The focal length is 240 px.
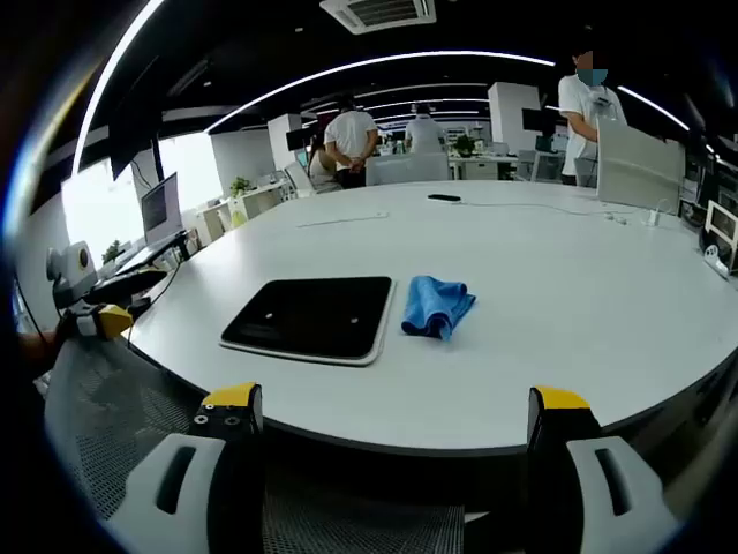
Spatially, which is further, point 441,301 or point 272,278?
point 272,278

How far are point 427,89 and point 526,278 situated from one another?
7143mm

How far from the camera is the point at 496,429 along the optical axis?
142 mm

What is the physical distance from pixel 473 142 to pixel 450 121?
3505mm

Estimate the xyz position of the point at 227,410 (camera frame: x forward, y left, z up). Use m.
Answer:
(0.072, 0.062, -0.054)

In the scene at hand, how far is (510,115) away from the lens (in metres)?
4.251

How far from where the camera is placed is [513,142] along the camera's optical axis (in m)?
4.514

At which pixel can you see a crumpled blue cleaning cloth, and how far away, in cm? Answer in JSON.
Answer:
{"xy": [436, 306], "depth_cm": 23.2}

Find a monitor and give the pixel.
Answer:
[159, 208]

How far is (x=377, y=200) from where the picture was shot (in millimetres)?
875

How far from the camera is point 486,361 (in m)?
0.202

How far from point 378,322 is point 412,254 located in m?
0.183

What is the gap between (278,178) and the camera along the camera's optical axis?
4.744 metres

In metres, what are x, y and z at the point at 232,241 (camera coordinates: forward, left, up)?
(0.764, 0.550, 0.133)

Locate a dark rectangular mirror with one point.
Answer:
(311, 316)

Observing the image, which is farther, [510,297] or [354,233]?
[354,233]

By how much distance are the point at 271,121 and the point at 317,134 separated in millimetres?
5188

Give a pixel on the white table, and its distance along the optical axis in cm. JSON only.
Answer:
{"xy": [554, 300], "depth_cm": 24.9}

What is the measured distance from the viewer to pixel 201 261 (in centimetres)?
64.5

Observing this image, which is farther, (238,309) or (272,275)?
(272,275)

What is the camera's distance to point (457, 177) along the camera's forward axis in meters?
2.839
